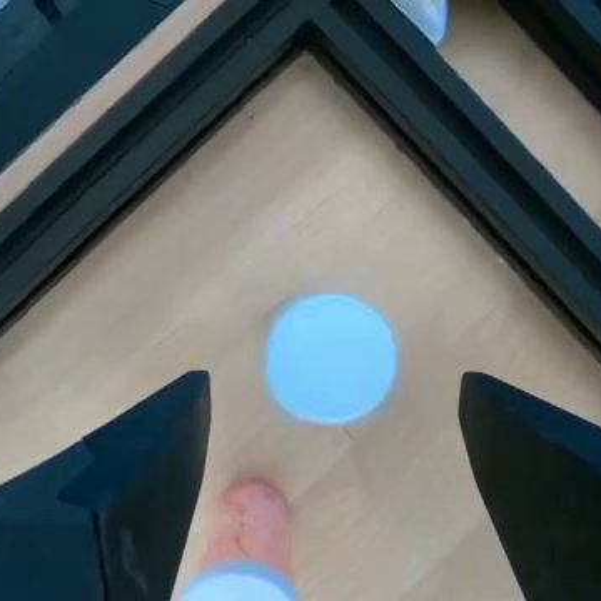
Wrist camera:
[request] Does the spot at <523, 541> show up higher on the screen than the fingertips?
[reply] no
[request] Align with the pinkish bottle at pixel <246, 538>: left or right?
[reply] left
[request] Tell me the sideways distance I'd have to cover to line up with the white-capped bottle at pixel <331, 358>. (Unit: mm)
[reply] 4 mm to the left
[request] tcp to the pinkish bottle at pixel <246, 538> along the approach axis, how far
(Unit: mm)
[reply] about 22 mm
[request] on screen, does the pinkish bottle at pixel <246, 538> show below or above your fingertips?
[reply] below
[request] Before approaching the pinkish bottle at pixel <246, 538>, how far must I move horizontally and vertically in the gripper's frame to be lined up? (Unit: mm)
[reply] 25 mm to the left and 60 mm down
